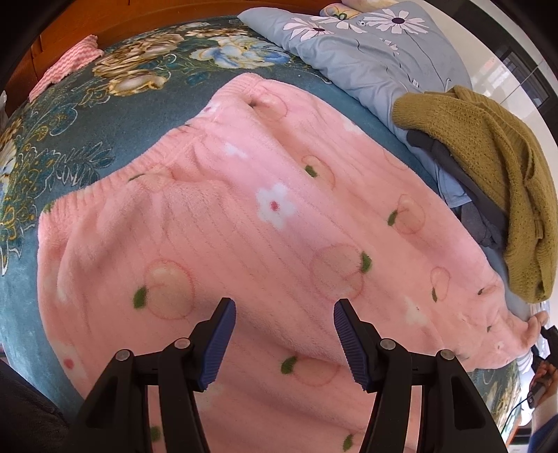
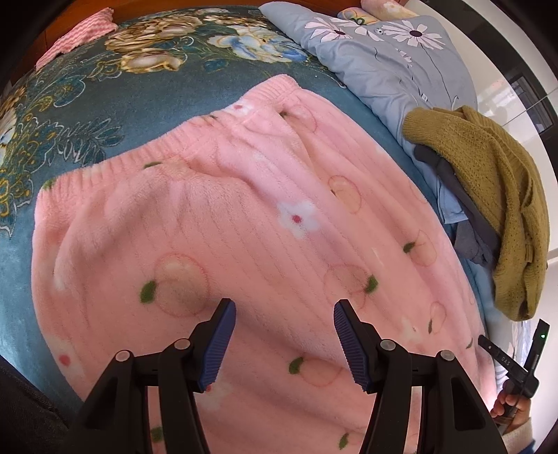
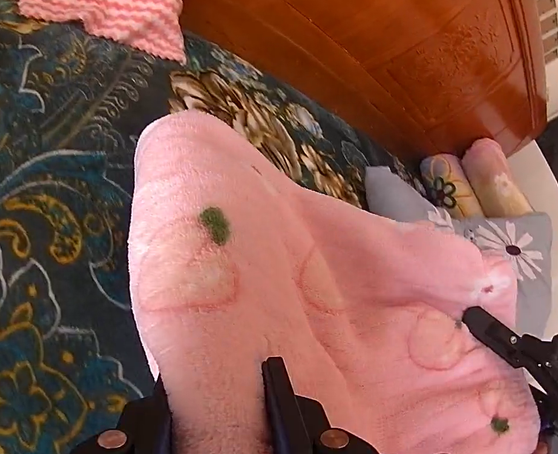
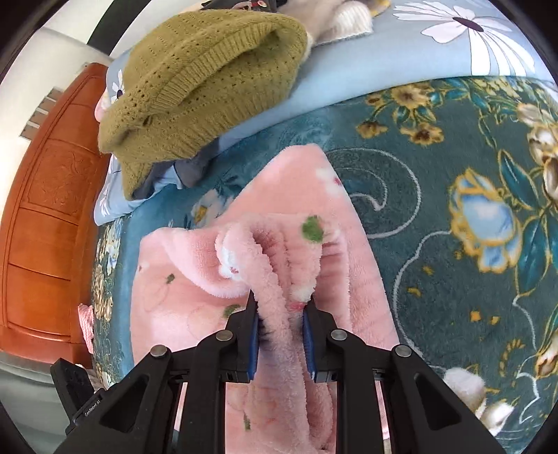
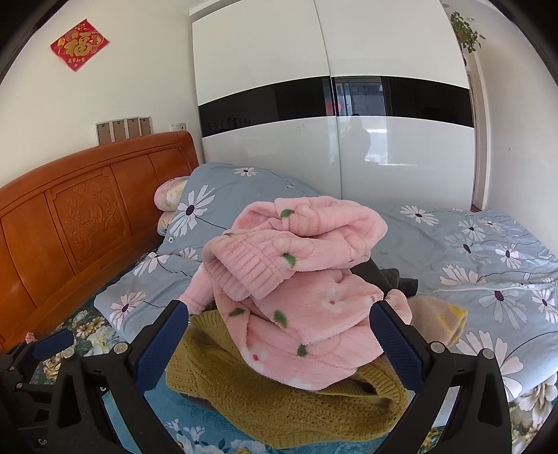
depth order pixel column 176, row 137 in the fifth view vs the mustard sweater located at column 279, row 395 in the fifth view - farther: pixel column 176, row 137 in the fifth view
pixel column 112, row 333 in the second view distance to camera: 96 mm
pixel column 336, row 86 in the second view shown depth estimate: 296 mm
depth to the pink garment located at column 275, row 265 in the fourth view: 110 mm
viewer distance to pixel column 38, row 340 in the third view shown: 171 mm
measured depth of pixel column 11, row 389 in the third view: 144 mm
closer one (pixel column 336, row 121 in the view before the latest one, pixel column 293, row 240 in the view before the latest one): pixel column 293, row 240 in the view before the latest one
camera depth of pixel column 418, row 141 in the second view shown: 256 mm
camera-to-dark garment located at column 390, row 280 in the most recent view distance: 376 mm
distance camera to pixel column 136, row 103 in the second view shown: 158 mm
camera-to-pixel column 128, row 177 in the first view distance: 127 mm
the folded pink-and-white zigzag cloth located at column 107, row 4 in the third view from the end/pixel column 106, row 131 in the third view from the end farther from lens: the folded pink-and-white zigzag cloth located at column 107, row 4 in the third view from the end
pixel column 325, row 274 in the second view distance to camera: 160 mm
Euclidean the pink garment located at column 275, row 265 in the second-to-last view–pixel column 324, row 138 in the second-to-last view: 175 mm
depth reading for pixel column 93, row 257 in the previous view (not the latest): 753 mm
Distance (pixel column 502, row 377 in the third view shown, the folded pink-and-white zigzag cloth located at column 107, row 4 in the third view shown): 491 mm
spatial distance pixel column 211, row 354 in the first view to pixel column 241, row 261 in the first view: 75 mm
